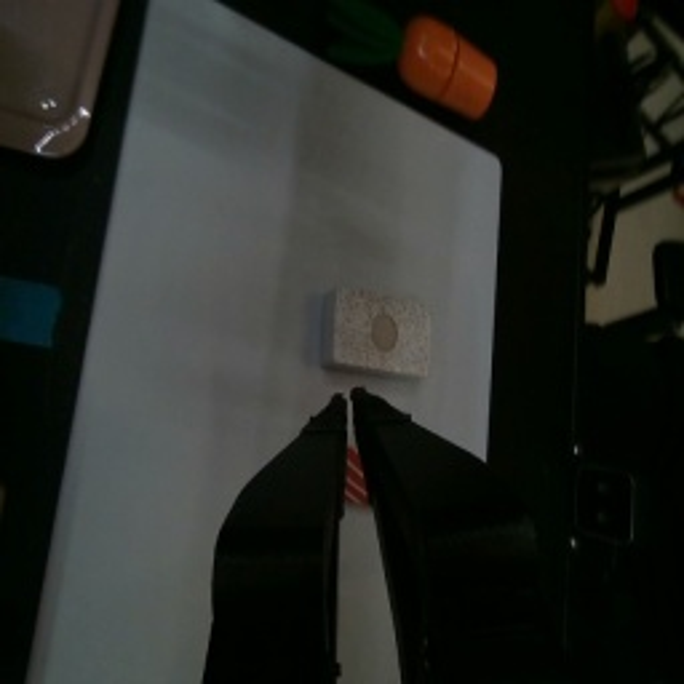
Q1. nearer the camera? the point at (132, 447) or the point at (300, 30)
[a] the point at (300, 30)
[b] the point at (132, 447)
A1. b

Q2. nearer the camera? the point at (383, 172) or the point at (578, 554)
[a] the point at (383, 172)
[b] the point at (578, 554)
A2. a

Q3. please estimate depth for the point at (407, 94)
[a] 512 millimetres
[b] 303 millimetres
A3. b

Q4. What distance is the point at (444, 215) from the camera at?
[a] 149 millimetres
[b] 73 millimetres
[c] 303 millimetres
[d] 617 millimetres
A4. c

Q5. what depth is the point at (356, 201) at
[a] 274 millimetres
[b] 567 millimetres
A5. a

Q6. What's the distance between the point at (444, 215) and the point at (300, 30)?
[a] 135 millimetres
[b] 289 millimetres
A6. a

Q7. how far is it the point at (356, 201) to the point at (578, 554)
[a] 171 millimetres
[b] 285 millimetres
A7. b

